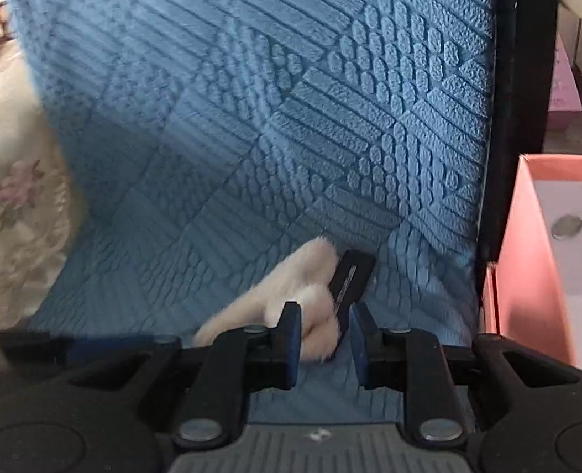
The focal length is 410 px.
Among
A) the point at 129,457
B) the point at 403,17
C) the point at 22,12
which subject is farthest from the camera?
the point at 22,12

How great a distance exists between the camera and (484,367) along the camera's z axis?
0.248 ft

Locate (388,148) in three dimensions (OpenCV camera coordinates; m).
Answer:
(0.060, -0.055, 0.243)

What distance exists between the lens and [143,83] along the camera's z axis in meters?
0.263

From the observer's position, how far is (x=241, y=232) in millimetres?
318

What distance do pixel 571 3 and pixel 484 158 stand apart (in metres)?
0.107

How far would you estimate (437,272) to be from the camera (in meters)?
0.264

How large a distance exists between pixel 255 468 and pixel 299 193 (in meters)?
0.246

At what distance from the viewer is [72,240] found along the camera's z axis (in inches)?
14.20

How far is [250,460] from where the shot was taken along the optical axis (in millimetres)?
51

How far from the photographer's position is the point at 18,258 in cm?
30.7

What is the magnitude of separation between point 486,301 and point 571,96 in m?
0.924

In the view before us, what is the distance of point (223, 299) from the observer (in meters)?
0.292

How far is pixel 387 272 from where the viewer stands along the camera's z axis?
277mm

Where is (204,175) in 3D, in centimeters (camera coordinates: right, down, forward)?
(-6.6, -4.6, 30.3)

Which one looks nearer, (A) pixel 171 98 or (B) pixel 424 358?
(B) pixel 424 358

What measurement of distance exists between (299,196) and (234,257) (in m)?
0.073

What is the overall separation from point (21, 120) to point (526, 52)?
0.388m

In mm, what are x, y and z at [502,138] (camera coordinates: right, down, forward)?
(112, -51, 191)

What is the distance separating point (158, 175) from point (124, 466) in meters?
0.299

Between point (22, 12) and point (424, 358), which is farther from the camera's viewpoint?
point (22, 12)

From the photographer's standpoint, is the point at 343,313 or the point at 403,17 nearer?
the point at 403,17

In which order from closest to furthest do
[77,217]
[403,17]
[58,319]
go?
[403,17] < [58,319] < [77,217]
